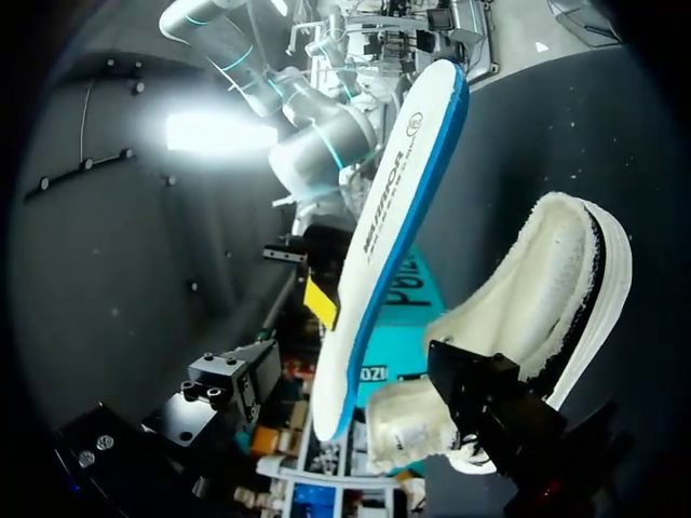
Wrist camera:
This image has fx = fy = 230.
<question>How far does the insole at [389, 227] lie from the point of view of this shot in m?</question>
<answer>0.08 metres</answer>
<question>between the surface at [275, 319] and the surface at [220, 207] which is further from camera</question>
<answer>the surface at [275, 319]</answer>
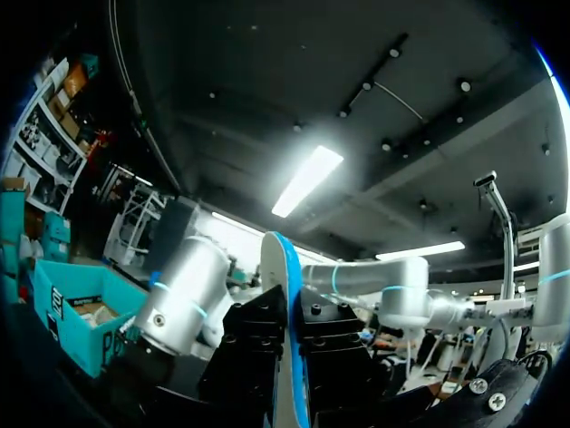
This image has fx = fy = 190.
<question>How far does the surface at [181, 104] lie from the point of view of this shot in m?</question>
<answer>2.25 metres</answer>
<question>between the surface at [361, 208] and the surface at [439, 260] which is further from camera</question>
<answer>the surface at [439, 260]</answer>
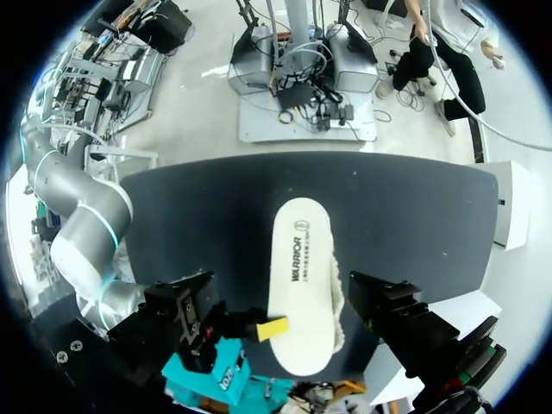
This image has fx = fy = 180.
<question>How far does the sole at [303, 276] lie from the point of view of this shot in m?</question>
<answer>0.20 metres</answer>
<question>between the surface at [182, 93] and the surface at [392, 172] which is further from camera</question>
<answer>the surface at [182, 93]</answer>
